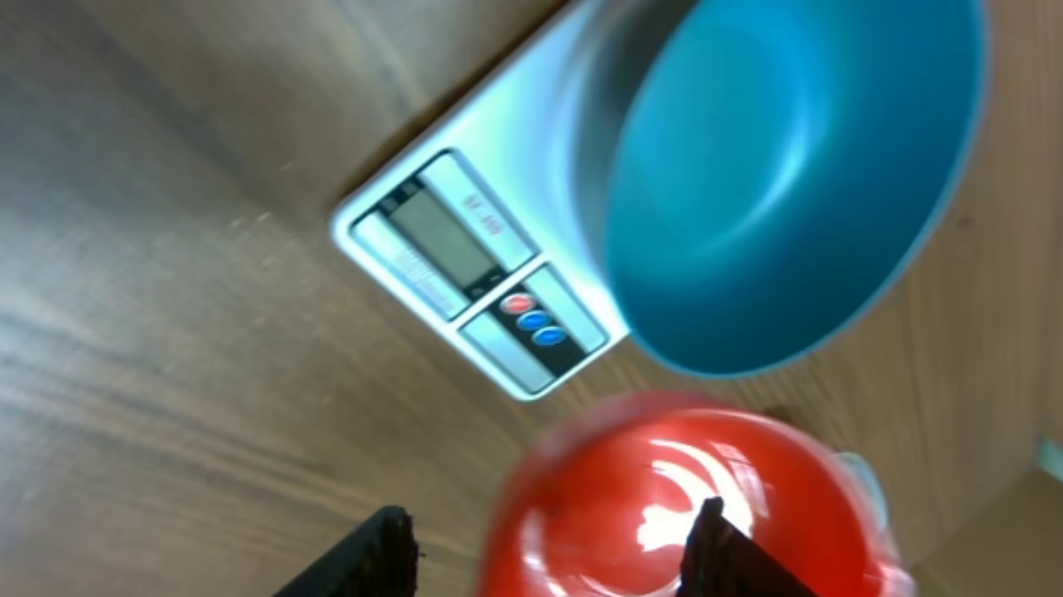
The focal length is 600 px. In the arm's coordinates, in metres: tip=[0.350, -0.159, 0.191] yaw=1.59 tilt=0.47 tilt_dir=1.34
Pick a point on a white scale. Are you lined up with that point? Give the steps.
White scale: at (466, 256)
Going straight down, the gripper lands at: (345, 177)
Offset right in the picture ≈ 0.043 m
Offset up in the picture ≈ -0.036 m
Picture right, in the arm's axes = (cos(yaw), sin(yaw)) = (cos(1.59), sin(1.59)) = (-0.019, 1.000)
Picture up, in the arm's axes = (-sin(yaw), cos(yaw)) = (-1.000, -0.019)
Move = offset right × picture right + offset up × picture up = 0.043 × (-0.019, 1.000) + (-0.036) × (-1.000, -0.019) = (0.035, 0.044) m
Goal = tip + move = (0.350, -0.159) + (0.035, 0.044) = (0.385, -0.115) m
Length of the move = √(0.035² + 0.044²) = 0.056 m
Lined up (within 0.02 m)? 0.056 ≥ 0.02, so no
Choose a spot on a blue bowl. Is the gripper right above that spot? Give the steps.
Blue bowl: at (797, 183)
Going straight down, the gripper lands at: (345, 177)
Offset right in the picture ≈ 0.199 m
Offset up in the picture ≈ -0.013 m
Picture right, in the arm's axes = (cos(yaw), sin(yaw)) = (cos(1.59), sin(1.59)) = (-0.019, 1.000)
Picture up, in the arm's axes = (-sin(yaw), cos(yaw)) = (-1.000, -0.019)
Move = offset right × picture right + offset up × picture up = 0.199 × (-0.019, 1.000) + (-0.013) × (-1.000, -0.019) = (0.009, 0.199) m
Goal = tip + move = (0.350, -0.159) + (0.009, 0.199) = (0.359, 0.040) m
Length of the move = √(0.009² + 0.199²) = 0.199 m
Lined up (within 0.02 m)? 0.199 ≥ 0.02, so no
